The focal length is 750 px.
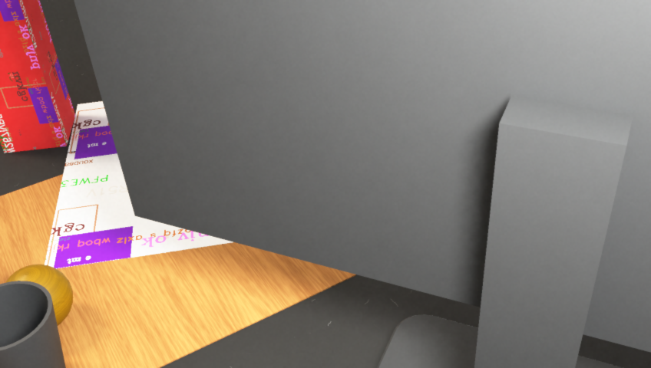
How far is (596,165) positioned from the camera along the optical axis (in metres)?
0.332

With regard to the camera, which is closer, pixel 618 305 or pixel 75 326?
pixel 618 305

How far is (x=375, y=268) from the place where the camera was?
47.0 cm

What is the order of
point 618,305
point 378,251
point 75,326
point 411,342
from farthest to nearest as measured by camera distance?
point 75,326
point 411,342
point 378,251
point 618,305

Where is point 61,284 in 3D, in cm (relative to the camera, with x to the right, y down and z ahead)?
(-21.6, 8.2, 61.1)

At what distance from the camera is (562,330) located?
0.400 m

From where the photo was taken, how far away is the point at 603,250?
390mm

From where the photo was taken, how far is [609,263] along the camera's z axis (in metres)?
0.394

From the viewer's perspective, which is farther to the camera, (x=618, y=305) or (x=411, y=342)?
(x=411, y=342)

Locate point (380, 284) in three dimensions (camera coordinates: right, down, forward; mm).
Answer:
(48, 88, 650)

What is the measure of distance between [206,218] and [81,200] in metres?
0.309

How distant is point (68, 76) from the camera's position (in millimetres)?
982

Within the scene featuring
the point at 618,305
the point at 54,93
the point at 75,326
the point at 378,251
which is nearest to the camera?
the point at 618,305

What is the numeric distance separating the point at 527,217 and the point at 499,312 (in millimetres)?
72

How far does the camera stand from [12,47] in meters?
0.771

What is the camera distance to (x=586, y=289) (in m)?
0.376

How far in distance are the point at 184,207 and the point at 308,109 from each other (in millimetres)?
142

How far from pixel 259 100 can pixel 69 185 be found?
17.11 inches

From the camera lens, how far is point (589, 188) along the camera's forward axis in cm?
34.0

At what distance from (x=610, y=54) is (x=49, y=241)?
56.5 centimetres

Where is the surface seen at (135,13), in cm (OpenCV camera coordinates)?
(-10.8, -9.7, 42.5)

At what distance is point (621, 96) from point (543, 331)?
139 mm

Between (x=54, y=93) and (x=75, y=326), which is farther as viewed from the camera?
(x=54, y=93)
